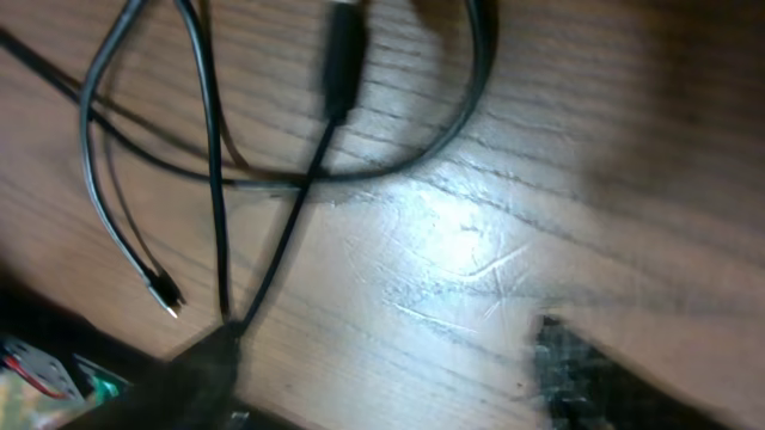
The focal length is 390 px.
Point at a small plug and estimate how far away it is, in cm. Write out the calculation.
Pixel: (163, 288)
Edges: (150, 272), (180, 309)
Size in the image = √((180 − 150)² + (309 − 272)²) = 48 px
Actual size ≈ 2.9 cm
Distance = focal length × actual size / size in the image = 390 × 2.9 / 48 = 23.6 cm
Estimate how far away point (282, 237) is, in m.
0.17
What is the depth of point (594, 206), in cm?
11.1
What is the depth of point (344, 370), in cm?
20.3
